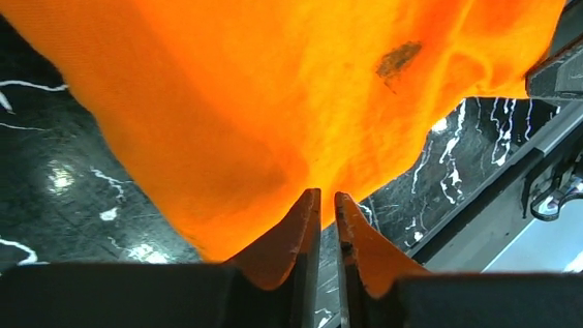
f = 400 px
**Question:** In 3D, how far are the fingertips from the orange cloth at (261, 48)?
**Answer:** 0.059 metres.

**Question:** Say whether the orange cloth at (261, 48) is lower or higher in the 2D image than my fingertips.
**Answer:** Higher.

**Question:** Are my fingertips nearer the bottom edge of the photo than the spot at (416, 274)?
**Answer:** No.

